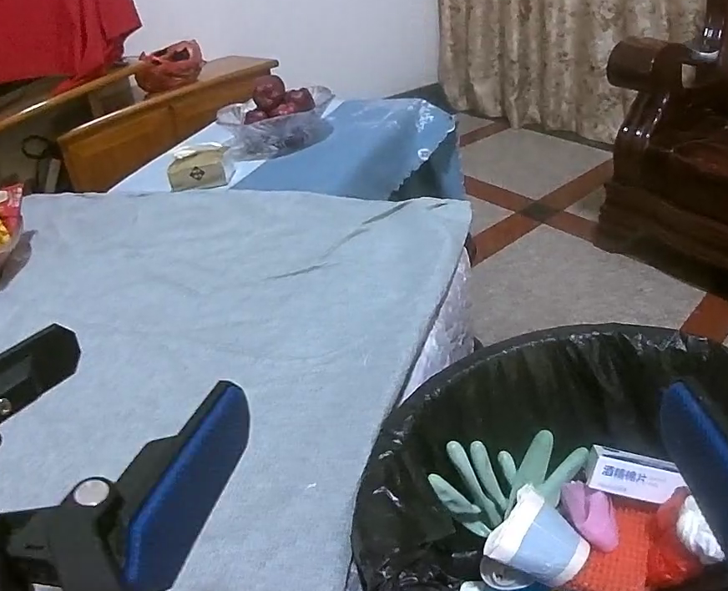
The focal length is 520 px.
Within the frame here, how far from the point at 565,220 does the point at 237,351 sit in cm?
135.7

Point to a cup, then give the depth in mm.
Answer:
(534, 540), 338 mm

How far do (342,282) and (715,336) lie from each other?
98.1cm

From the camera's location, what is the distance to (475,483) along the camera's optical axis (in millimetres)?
403

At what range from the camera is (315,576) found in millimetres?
309

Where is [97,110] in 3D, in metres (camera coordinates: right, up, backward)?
(-0.889, 0.555, -1.424)

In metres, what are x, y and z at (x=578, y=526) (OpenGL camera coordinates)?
(0.163, -0.192, -0.359)

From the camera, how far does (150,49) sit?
1748 millimetres

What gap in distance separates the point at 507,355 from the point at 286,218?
1.456 ft

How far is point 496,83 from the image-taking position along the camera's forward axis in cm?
241.8

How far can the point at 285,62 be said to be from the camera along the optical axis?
7.020ft

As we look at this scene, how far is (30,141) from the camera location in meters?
1.556

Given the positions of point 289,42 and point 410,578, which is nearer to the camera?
point 410,578

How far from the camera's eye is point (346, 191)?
2.868 feet

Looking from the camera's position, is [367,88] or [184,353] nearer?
[184,353]

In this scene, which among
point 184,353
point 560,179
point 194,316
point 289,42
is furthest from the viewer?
point 289,42

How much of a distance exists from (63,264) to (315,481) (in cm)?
65.1

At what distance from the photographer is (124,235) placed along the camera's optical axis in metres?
0.813
